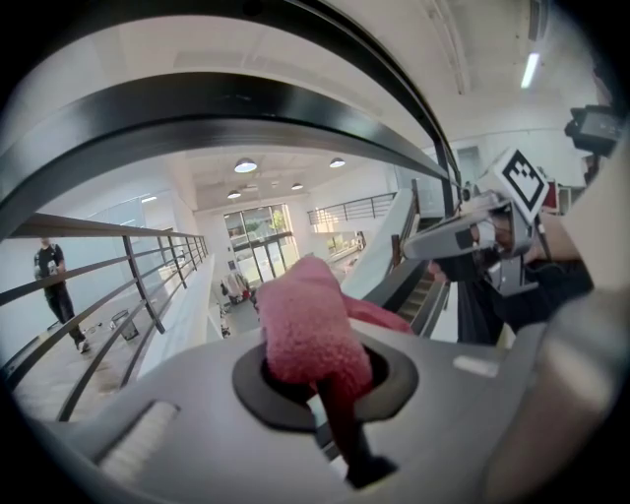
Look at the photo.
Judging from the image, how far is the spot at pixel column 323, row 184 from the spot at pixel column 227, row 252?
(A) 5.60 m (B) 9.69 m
A
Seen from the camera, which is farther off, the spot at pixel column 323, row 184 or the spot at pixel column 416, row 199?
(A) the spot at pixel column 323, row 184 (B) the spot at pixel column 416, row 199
A
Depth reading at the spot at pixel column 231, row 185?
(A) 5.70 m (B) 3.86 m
A
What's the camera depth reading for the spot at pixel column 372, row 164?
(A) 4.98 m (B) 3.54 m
A
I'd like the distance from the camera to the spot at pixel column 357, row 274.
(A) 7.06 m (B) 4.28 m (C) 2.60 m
C
